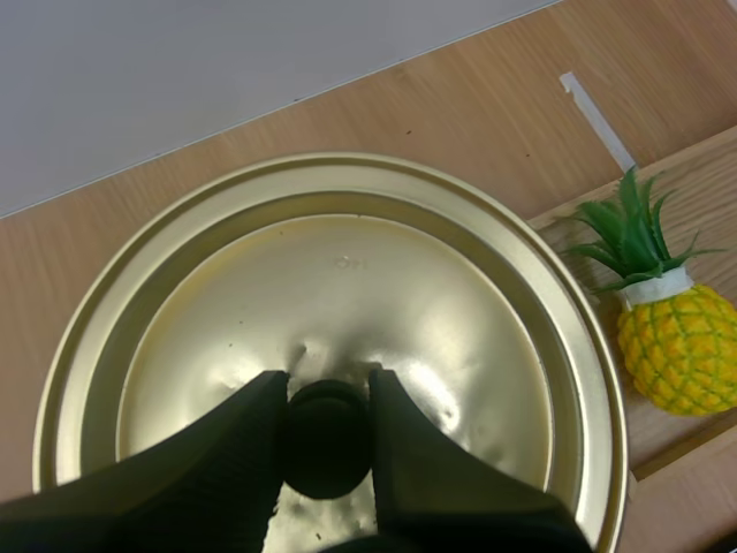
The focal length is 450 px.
Nearer to camera: pixel (x=441, y=191), or pixel (x=135, y=66)?
Pixel (x=441, y=191).
Find which of pixel (x=435, y=260) and pixel (x=494, y=142) lies farther from the camera.
Pixel (x=494, y=142).
Could you tell me how far apart pixel (x=494, y=142) and pixel (x=435, y=260) really are?
Roughly 19.3 centimetres.
the depth at pixel (x=233, y=249)?
Roughly 15.4 centimetres.
Need depth of pixel (x=316, y=453) from the camera.
Roughly 11.2 centimetres.
Depth to pixel (x=382, y=127), please.
Roughly 31.4 centimetres.
Checking: how far is pixel (x=135, y=66) from pixel (x=382, y=127)?
Roughly 15.9 centimetres.
